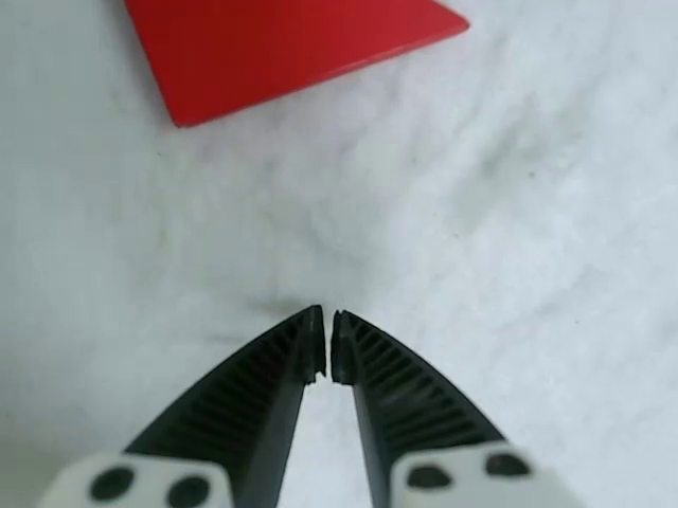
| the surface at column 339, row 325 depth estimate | 0.117 m. |
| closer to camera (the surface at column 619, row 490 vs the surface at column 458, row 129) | The surface at column 458, row 129. |
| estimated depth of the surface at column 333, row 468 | 0.137 m. |
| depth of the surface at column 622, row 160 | 0.119 m. |
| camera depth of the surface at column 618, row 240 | 0.124 m. |
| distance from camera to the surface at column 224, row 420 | 0.087 m. |
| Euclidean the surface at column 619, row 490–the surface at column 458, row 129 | 0.119 m. |
